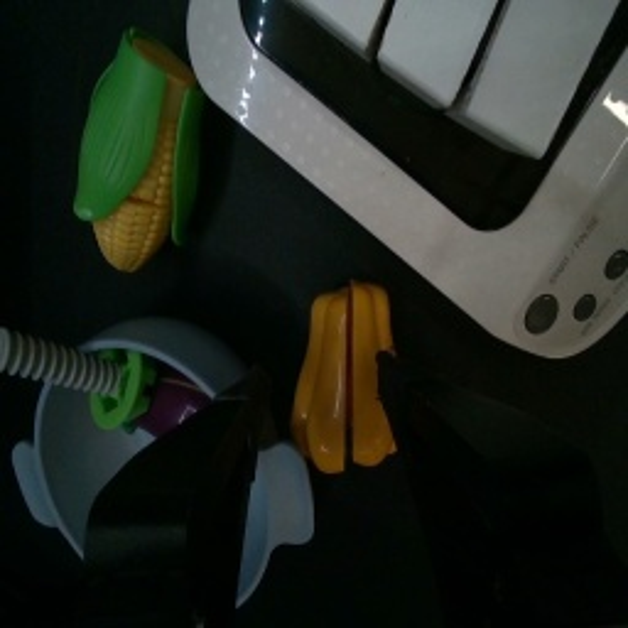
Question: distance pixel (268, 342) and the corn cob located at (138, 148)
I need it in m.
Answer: 0.086

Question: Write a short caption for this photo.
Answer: Toy food and a bowl on a dark surface

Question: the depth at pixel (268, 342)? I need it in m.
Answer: 0.191

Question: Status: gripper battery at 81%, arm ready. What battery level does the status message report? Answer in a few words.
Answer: 81%

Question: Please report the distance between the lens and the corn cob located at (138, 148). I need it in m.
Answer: 0.142

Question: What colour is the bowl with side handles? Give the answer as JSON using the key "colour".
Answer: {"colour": "light blue-grey"}

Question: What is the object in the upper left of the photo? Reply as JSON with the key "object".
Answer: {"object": "toy corn cob"}

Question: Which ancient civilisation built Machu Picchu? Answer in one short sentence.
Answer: Machu Picchu was built by the Inca.

